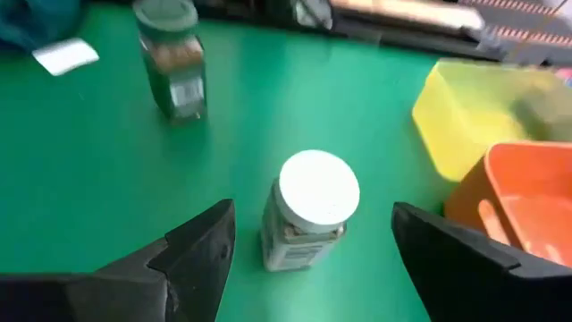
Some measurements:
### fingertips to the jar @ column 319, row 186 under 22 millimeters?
no

